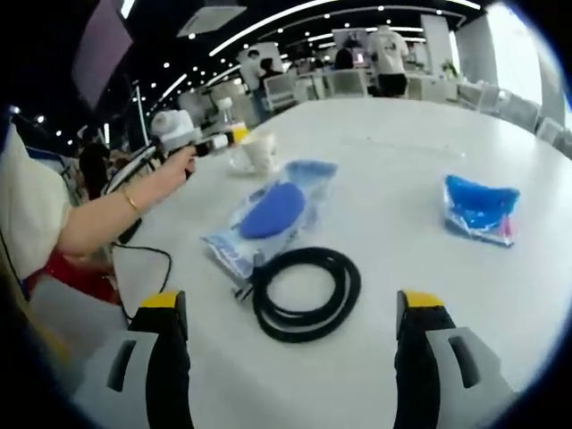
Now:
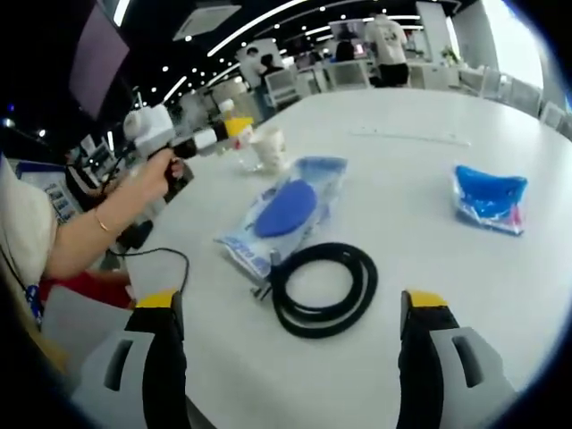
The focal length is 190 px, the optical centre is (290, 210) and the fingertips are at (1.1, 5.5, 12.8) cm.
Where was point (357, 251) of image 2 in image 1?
[341, 257]
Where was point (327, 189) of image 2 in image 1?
[316, 193]
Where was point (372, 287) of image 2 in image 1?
[354, 293]
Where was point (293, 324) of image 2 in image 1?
[272, 327]
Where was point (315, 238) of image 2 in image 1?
[299, 241]
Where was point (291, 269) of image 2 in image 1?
[274, 272]
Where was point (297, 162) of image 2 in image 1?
[287, 165]
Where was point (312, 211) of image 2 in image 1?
[299, 214]
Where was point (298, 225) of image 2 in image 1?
[284, 228]
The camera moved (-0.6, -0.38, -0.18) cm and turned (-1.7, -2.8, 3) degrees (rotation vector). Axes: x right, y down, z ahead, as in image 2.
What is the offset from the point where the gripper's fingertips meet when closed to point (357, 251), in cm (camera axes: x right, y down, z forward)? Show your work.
In image 1: (341, 257)
Lens distortion: small
Corrected for the turn = (341, 257) rotated by (1.7, 2.8, -3) degrees = (353, 249)
Parallax in x = 353 - 357 = -4 px, too small to triangulate
Depth ~ 19.2 cm
Right of the camera ~ 7.2 cm
Down from the camera ~ 4.4 cm
Offset = (right, down, depth) - fingertips = (7.2, 4.4, 19.2) - (1.1, 5.5, 12.8) = (6.1, -1.1, 6.4) cm
Is that point where the fingertips would close? no
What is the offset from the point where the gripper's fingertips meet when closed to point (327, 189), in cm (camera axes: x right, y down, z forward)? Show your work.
In image 1: (316, 193)
Lens distortion: small
Corrected for the turn = (316, 193) rotated by (1.7, 2.8, -3) degrees = (325, 186)
Parallax in y = 186 - 189 = -3 px, too small to triangulate
Depth ~ 26.4 cm
Right of the camera ~ 5.3 cm
Down from the camera ~ -3.0 cm
Offset = (right, down, depth) - fingertips = (5.3, -3.0, 26.4) - (1.1, 5.5, 12.8) = (4.2, -8.5, 13.6) cm
Is that point where the fingertips would close? no
